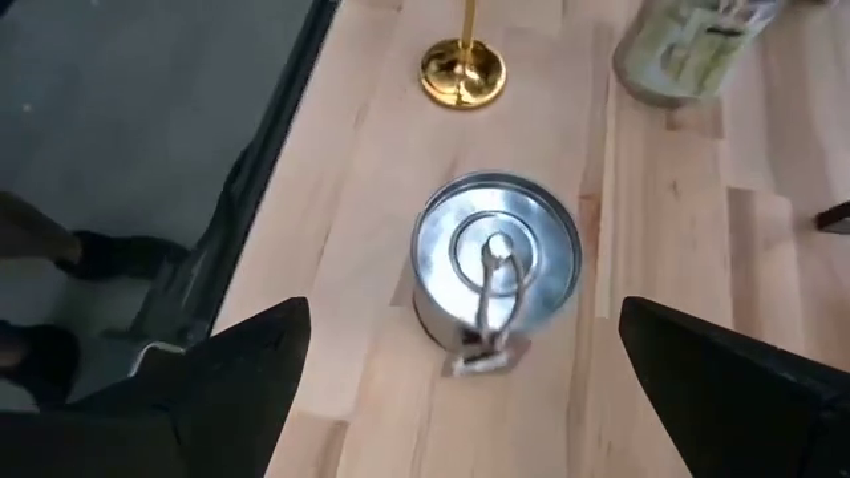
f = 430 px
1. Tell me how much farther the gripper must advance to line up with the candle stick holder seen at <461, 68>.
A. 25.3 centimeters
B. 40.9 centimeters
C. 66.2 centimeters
A.
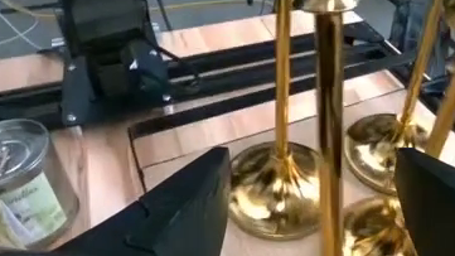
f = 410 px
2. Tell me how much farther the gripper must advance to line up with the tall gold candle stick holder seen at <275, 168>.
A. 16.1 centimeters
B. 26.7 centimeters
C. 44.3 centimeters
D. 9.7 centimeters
D.
